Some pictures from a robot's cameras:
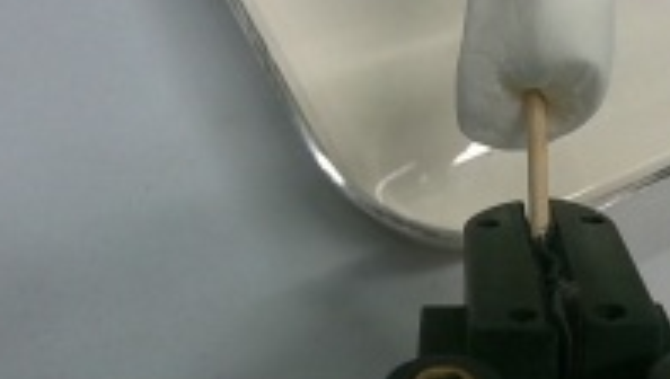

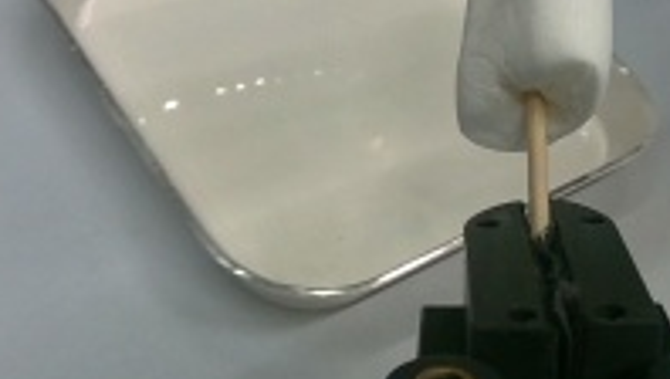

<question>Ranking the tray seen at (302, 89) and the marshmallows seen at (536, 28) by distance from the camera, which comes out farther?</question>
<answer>tray</answer>
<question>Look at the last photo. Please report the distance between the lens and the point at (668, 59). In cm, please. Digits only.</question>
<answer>27.5</answer>
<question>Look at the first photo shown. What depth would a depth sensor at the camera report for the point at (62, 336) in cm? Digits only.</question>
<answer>12.8</answer>
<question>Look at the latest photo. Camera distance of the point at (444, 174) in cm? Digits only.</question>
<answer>22.1</answer>
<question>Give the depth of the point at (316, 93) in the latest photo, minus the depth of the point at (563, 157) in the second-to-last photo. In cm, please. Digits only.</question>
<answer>9.0</answer>
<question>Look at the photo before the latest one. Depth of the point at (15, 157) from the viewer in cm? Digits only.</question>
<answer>14.3</answer>
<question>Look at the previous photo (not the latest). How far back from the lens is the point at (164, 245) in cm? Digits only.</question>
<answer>13.6</answer>
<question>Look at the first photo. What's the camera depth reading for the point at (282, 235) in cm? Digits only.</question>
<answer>13.7</answer>
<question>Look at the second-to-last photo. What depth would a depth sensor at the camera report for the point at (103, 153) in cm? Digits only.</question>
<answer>14.4</answer>
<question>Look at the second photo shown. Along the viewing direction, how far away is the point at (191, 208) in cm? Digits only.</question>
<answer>18.2</answer>
